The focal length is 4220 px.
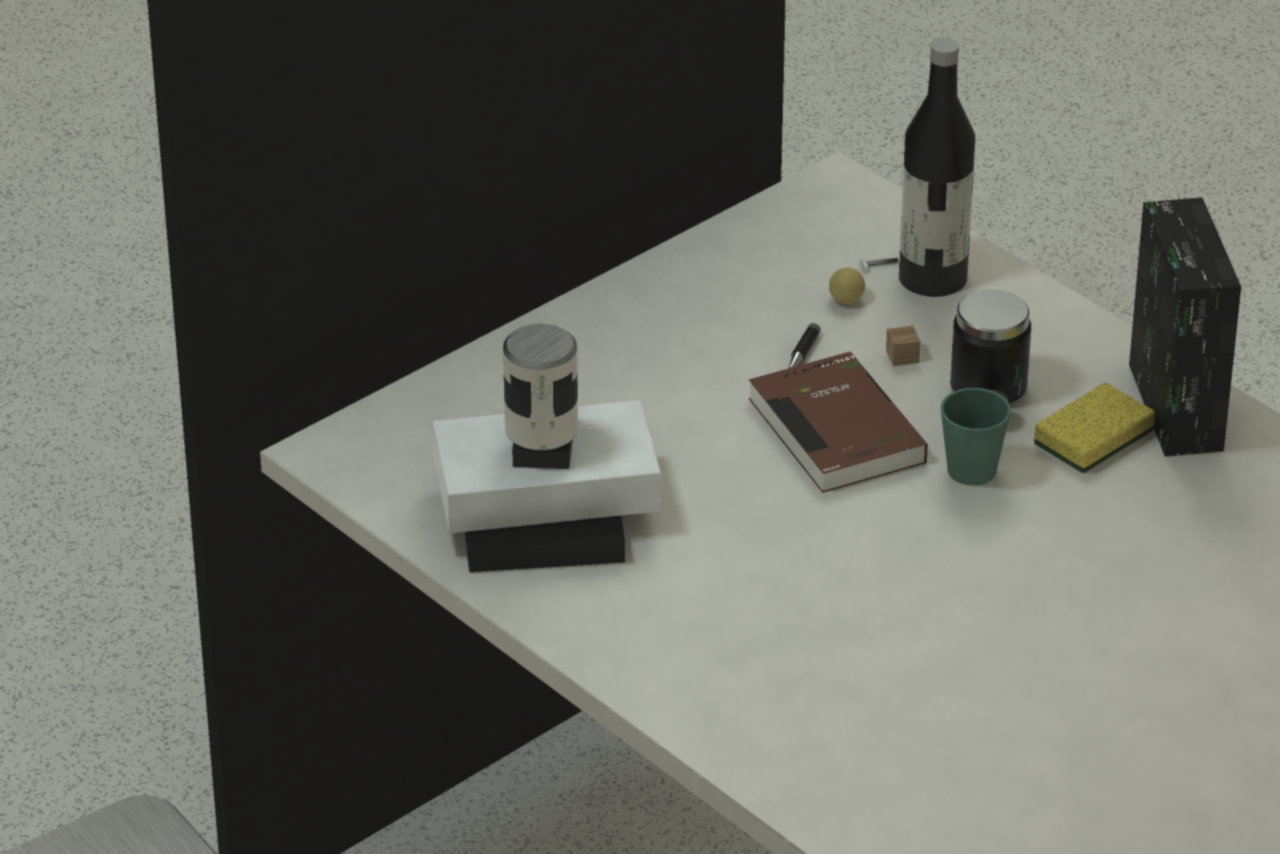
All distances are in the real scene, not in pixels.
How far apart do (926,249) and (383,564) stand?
2.393 feet

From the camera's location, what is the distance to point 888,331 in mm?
4516

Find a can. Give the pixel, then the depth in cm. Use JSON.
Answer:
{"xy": [540, 387], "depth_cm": 417.9}

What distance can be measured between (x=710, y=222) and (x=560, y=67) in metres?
0.263

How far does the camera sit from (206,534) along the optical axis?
4564 mm

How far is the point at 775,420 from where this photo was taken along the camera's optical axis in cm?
441.7

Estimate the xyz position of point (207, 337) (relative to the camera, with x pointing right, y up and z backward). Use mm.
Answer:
(-453, 94, -4420)

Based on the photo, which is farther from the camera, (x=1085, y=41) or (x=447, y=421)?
(x=1085, y=41)

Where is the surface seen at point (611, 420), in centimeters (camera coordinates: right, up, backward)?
(-2.9, 0.7, -430.9)

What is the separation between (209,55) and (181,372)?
0.381 metres

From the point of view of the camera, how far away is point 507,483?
4226 millimetres

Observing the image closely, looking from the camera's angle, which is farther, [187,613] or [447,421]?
[187,613]

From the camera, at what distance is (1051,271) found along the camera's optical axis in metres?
5.933

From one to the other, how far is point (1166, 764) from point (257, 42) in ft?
3.824

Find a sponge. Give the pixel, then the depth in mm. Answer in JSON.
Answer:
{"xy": [1094, 427], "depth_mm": 4387}

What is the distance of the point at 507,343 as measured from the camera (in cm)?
419.1

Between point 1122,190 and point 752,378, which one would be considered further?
point 1122,190

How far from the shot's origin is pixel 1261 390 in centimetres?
571.3

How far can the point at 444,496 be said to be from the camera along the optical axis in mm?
4254
